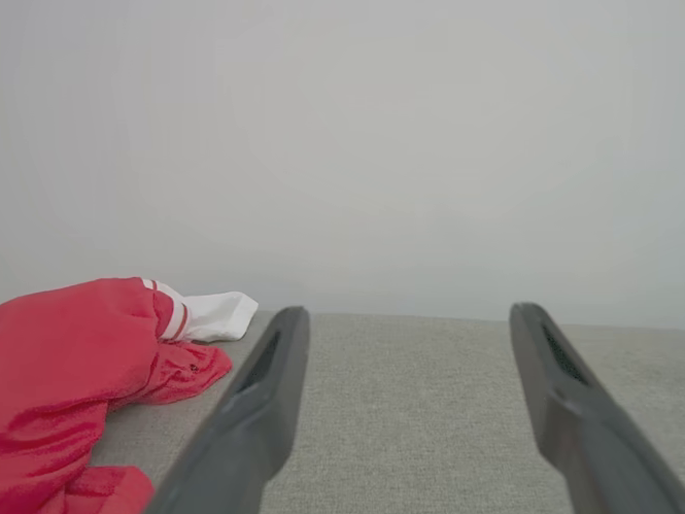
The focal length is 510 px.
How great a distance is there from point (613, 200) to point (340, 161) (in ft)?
1.12

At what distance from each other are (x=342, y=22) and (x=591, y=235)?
39.7cm

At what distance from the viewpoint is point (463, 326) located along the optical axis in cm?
45.7

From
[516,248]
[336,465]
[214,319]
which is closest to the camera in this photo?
[336,465]

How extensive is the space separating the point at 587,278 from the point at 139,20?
1.970ft

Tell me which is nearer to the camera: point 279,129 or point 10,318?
point 10,318

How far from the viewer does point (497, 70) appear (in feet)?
1.74

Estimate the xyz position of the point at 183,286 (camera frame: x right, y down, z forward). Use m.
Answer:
(-0.189, 0.036, 0.642)

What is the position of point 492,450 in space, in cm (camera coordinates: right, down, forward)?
(9.6, 12.5, 31.7)

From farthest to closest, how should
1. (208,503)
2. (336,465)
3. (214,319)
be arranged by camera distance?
(214,319), (336,465), (208,503)

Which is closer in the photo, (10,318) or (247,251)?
(10,318)

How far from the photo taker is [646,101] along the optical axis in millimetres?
540

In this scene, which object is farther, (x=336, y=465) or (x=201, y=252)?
(x=201, y=252)

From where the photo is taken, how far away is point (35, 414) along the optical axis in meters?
0.29

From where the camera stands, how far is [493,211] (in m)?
0.60

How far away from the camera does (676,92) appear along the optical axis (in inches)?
21.04

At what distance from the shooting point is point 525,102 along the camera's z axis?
543mm

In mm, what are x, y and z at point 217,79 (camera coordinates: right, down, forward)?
(-128, -184, 541)

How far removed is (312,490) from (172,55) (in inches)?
17.38

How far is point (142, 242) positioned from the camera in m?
0.62

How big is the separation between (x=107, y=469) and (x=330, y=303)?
0.37 m

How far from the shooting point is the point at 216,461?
7.4 cm

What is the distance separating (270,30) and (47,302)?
32.7 centimetres
